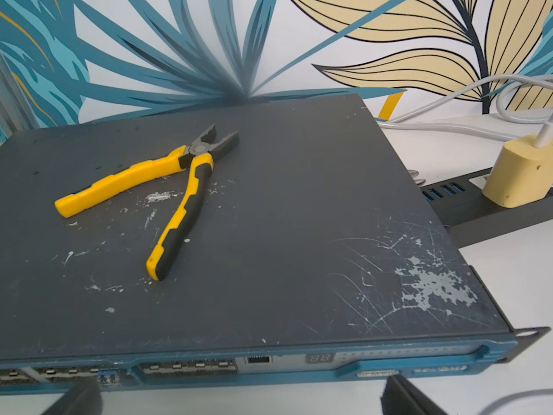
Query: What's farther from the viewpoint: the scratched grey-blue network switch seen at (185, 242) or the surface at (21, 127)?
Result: It's the surface at (21, 127).
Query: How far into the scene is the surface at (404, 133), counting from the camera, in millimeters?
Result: Close to 423 millimeters.
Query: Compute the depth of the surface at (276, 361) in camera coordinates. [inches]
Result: That's 6.8 inches.
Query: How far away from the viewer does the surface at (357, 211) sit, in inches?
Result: It's about 9.1 inches away.
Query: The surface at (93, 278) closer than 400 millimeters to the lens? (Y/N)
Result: Y
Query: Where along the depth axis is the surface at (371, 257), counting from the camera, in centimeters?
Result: 20.0 centimeters, roughly.
